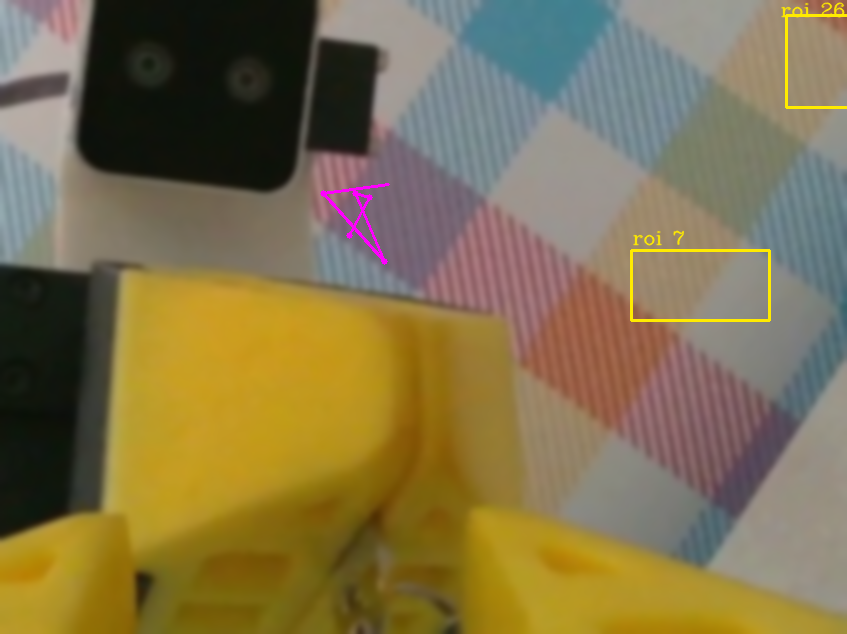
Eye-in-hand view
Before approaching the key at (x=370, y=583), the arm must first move 0.8 cm right and 1.2 cm down.
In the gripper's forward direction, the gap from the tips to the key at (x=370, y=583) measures 0.8 cm.
